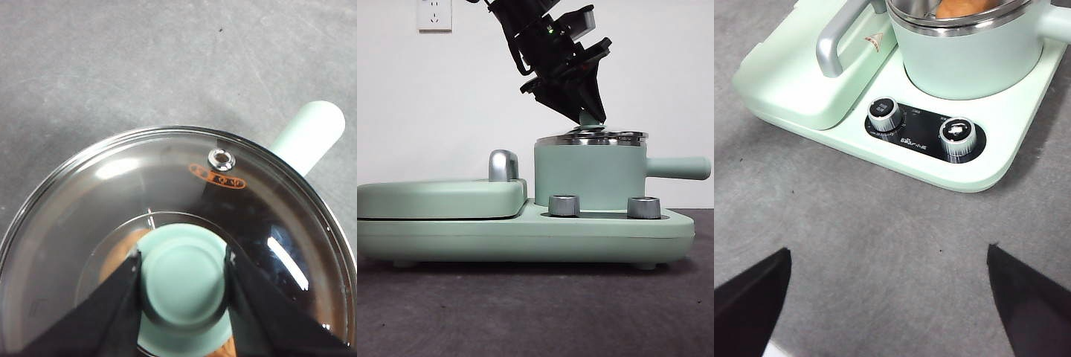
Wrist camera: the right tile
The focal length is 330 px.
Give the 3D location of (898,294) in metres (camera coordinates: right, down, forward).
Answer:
(0.006, 0.112, 0.323)

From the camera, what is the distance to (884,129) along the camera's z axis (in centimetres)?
35.1

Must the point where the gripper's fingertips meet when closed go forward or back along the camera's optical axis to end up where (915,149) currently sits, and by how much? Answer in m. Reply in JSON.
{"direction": "forward", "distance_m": 0.213}

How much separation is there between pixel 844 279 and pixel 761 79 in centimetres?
25.7

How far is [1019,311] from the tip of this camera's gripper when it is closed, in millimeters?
46

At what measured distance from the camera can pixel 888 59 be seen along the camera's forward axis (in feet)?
1.355

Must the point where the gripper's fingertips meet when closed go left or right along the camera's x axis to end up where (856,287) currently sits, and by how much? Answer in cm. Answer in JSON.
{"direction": "left", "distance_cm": 3.5}

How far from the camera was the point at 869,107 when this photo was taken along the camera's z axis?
357mm

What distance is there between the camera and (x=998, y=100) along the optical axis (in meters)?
0.341

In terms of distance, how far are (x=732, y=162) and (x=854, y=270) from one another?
0.254 m

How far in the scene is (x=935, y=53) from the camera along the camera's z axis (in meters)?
0.312

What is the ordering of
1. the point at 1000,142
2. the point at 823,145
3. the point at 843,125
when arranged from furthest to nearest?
the point at 823,145, the point at 843,125, the point at 1000,142

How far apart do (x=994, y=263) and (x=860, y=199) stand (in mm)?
285

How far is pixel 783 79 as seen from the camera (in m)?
0.395

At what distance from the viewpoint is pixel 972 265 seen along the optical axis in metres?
0.320

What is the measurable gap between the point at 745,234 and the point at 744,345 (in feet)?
1.128

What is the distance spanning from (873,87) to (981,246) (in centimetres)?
21.6

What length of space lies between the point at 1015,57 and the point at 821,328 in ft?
1.042

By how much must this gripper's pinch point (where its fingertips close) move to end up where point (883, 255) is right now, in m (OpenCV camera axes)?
(-0.009, 0.051, 0.224)

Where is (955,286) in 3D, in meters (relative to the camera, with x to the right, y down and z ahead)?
(0.059, 0.101, 0.314)

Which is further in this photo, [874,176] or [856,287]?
[874,176]

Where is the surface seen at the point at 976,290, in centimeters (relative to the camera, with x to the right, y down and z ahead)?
(7.6, 10.2, 30.8)

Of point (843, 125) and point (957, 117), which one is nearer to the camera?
point (957, 117)

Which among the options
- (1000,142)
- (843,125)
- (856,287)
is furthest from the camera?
(843,125)

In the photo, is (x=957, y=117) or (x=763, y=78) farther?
(x=763, y=78)

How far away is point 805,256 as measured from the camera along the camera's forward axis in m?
0.370

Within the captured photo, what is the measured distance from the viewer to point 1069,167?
345 mm
